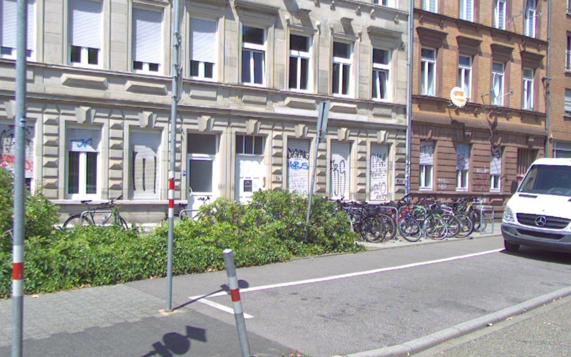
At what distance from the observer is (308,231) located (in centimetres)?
1113

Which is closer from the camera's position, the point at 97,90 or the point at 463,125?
the point at 97,90

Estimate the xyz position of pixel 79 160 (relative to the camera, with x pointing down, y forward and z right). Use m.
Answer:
(-0.53, 14.19, -6.04)

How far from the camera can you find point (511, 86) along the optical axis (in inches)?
935

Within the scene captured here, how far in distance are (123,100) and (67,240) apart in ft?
22.6

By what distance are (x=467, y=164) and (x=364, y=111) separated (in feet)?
19.9

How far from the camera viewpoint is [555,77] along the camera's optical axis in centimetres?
2553

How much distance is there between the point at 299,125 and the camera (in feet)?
58.1

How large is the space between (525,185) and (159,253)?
9356 millimetres

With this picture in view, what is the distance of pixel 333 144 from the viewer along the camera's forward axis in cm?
1879

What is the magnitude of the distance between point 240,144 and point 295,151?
211 cm

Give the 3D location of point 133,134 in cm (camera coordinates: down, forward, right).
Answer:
(-129, 1502, -466)

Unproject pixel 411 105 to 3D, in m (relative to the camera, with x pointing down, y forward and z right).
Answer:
(-2.74, 20.29, 4.89)

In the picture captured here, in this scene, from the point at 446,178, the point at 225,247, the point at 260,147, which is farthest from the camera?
the point at 446,178

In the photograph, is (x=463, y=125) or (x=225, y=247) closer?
(x=225, y=247)

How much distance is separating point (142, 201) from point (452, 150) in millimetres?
13478

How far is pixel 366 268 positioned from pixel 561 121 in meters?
21.1

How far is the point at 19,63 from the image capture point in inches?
112

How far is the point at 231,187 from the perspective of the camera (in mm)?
16451

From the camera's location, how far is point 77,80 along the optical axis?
45.9ft

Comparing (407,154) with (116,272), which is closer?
(116,272)

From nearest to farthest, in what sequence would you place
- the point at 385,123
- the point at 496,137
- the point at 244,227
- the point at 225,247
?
1. the point at 225,247
2. the point at 244,227
3. the point at 385,123
4. the point at 496,137

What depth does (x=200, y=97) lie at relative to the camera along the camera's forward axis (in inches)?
628
